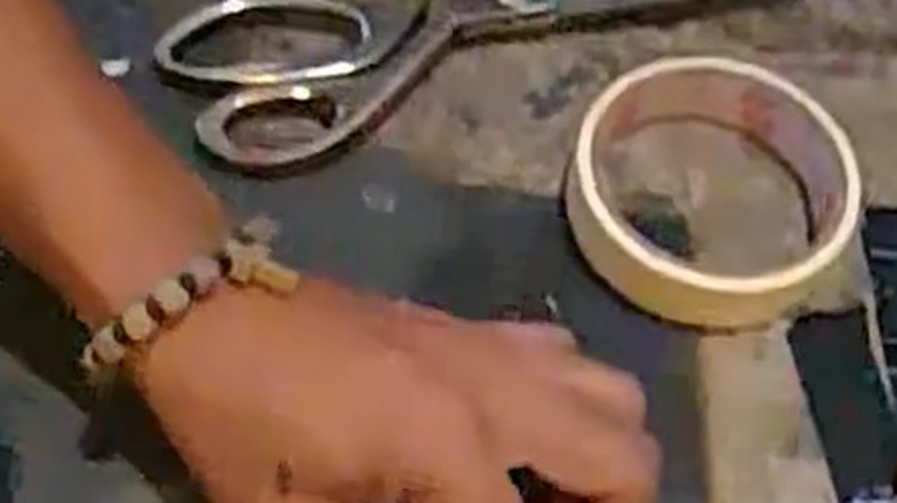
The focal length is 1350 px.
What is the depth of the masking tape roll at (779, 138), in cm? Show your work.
Endpoints: (562, 192), (863, 192)
Real size ≈ 9.6 cm
Size in pixels = 863 − 562 = 301 px
Depth = focal length × real size ÷ size in pixels = 1350 × 9.6 ÷ 301 = 43.1 cm
